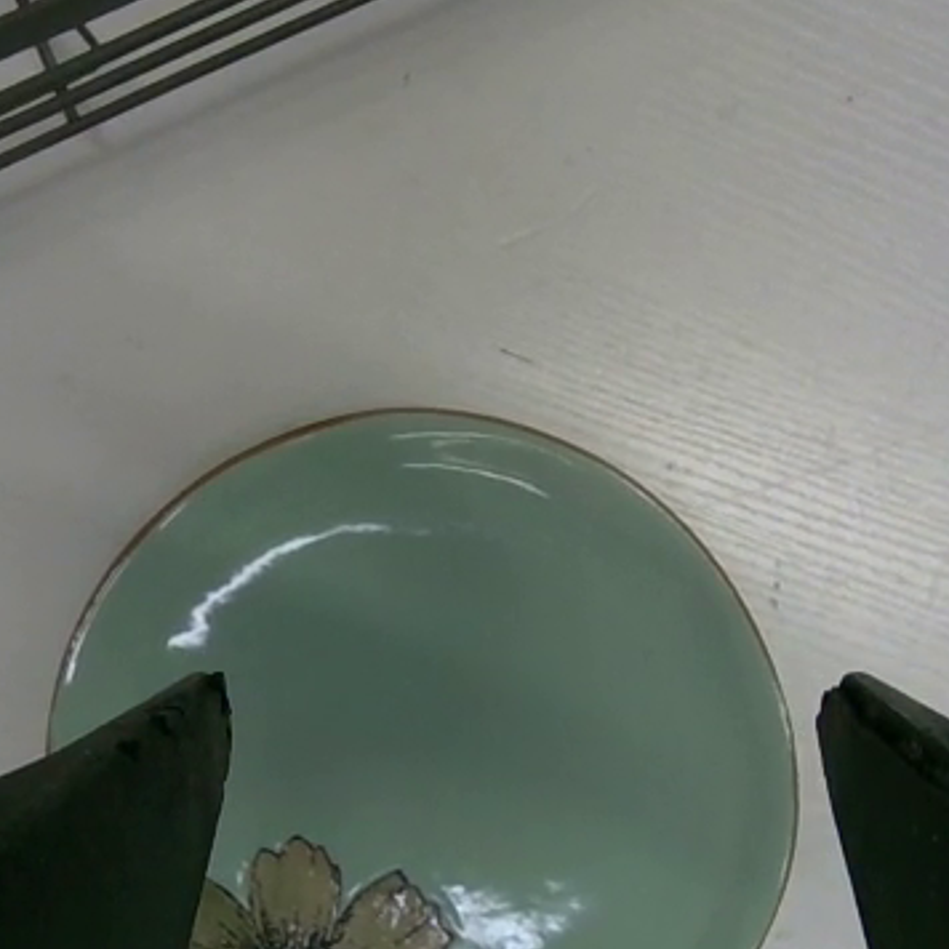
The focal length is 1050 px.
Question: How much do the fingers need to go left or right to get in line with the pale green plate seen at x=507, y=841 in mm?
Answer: 5 millimetres to the left

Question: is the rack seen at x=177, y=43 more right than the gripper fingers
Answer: No

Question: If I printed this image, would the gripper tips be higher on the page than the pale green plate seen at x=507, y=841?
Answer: Yes

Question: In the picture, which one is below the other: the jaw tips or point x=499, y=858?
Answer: Point x=499, y=858

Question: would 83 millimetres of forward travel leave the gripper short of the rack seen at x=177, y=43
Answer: Yes

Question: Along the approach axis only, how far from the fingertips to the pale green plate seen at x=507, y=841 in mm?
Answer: 48 millimetres

